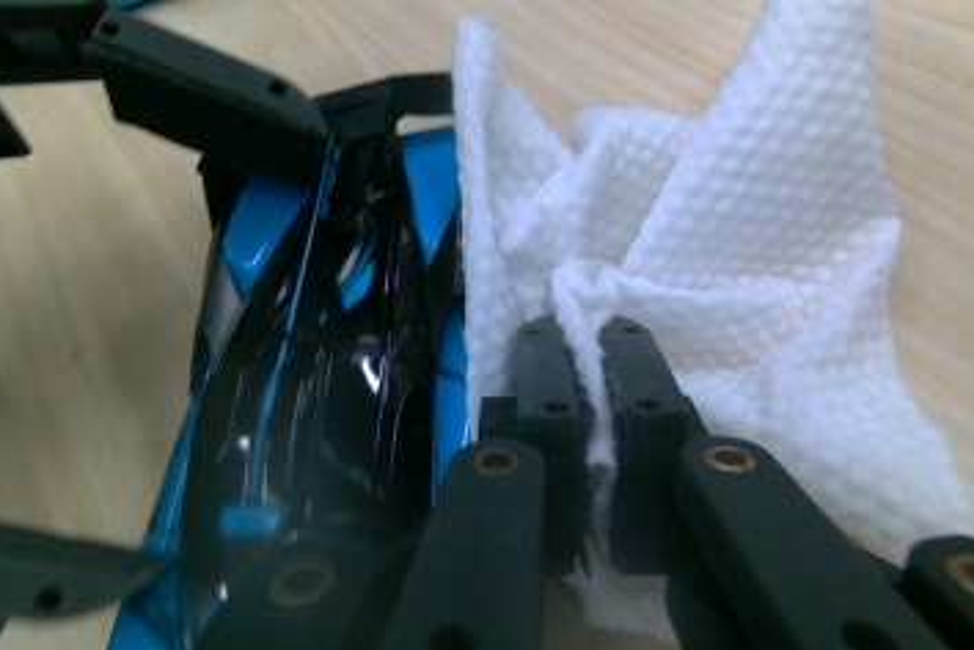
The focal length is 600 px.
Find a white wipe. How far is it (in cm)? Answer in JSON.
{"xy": [708, 227], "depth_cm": 9.6}
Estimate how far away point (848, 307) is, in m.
0.091
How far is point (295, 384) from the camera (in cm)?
9.4
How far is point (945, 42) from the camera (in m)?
0.128
